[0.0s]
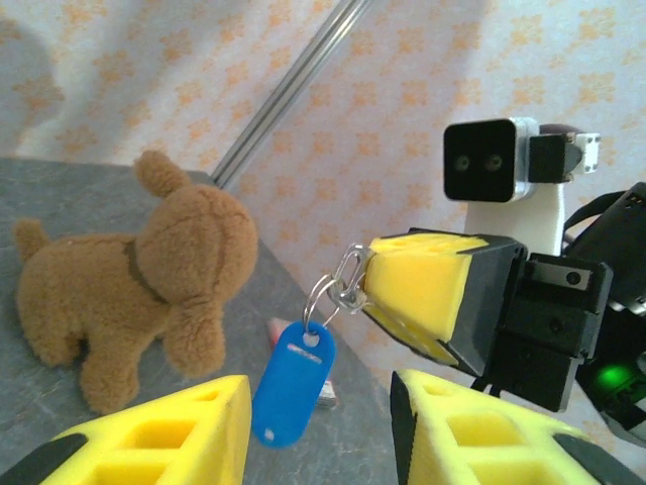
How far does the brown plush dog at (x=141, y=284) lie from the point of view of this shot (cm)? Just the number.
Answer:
35.8
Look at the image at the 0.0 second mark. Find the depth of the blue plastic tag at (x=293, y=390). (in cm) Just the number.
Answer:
12.3
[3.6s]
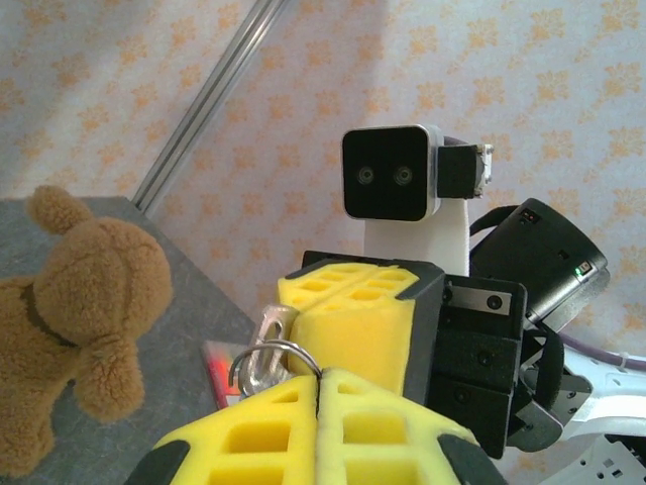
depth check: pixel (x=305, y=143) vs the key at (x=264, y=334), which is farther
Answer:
pixel (x=305, y=143)
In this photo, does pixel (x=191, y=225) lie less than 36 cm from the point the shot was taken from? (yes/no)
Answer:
no
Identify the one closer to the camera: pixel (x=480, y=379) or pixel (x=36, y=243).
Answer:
pixel (x=480, y=379)
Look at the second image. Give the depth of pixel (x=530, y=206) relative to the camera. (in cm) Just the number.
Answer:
23.1
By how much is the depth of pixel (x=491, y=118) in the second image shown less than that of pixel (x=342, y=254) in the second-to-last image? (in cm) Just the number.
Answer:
14.4
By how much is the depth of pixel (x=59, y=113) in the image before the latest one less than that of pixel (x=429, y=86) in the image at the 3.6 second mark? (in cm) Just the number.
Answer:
16.4
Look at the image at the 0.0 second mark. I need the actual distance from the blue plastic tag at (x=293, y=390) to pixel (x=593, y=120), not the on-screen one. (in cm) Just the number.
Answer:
70.2
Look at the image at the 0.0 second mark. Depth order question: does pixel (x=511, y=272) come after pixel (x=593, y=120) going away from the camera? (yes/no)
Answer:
no
